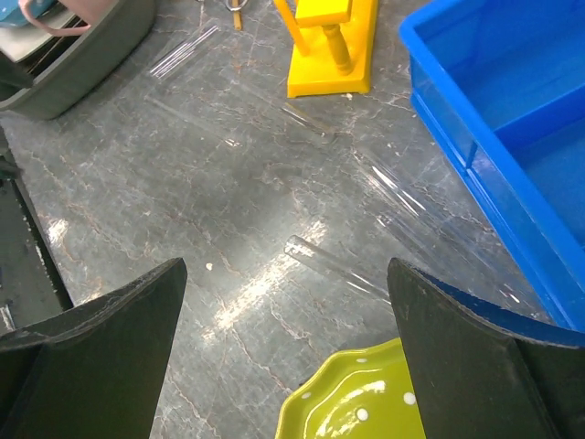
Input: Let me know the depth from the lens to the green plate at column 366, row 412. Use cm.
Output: approx. 24.8 cm
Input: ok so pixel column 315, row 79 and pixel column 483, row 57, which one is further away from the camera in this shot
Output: pixel column 315, row 79
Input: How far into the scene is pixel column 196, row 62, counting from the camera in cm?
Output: approx. 40.8 cm
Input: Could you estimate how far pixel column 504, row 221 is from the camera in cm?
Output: approx. 24.2 cm
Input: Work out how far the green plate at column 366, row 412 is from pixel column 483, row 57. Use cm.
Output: approx. 28.5 cm
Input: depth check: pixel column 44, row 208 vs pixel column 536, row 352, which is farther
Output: pixel column 44, row 208
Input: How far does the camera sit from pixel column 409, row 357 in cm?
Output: approx. 12.6 cm
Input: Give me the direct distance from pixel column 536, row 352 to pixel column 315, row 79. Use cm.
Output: approx. 30.9 cm
